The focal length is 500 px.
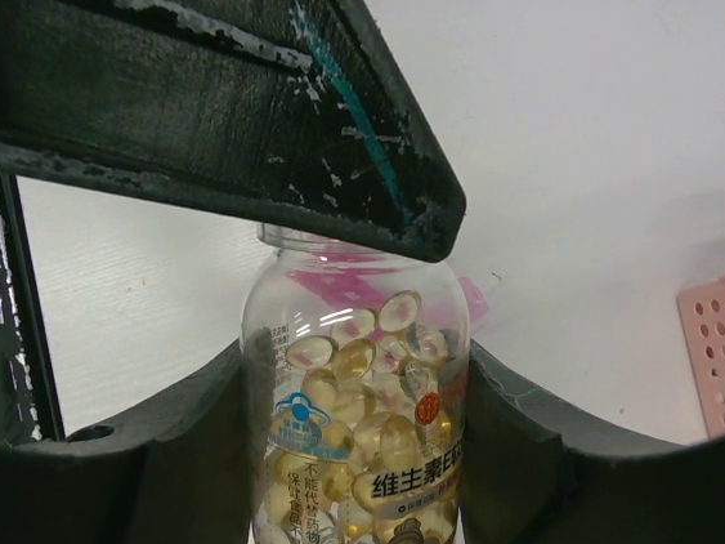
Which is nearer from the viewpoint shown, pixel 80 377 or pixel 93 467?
pixel 93 467

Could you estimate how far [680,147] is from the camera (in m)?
0.386

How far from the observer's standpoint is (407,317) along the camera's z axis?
98 millimetres

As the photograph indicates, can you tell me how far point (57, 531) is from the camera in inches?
1.91

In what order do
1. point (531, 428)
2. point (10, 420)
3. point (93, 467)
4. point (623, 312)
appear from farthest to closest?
point (623, 312)
point (10, 420)
point (531, 428)
point (93, 467)

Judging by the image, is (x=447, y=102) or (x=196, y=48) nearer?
(x=196, y=48)

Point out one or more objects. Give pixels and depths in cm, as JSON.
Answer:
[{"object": "white bench", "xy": [596, 163], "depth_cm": 37.9}]

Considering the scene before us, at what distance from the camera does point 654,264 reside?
14.45 inches

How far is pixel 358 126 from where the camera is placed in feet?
0.240

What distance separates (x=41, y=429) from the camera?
317mm

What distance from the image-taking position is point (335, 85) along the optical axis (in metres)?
0.071

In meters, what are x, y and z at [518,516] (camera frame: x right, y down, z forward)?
(0.025, 0.038, 0.078)

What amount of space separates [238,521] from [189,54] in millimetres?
92

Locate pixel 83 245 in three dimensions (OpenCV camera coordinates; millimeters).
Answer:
(-191, -18, 343)

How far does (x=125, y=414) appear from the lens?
0.280 ft

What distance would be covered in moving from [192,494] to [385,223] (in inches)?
2.04

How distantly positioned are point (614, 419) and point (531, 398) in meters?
0.301

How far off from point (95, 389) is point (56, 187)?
0.471 feet
